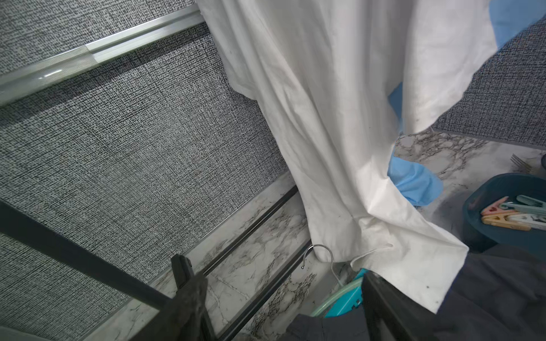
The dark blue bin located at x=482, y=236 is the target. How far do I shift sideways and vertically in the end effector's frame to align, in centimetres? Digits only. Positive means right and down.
(33.2, 13.7)
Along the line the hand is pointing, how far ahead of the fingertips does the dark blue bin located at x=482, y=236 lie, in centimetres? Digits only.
17.1
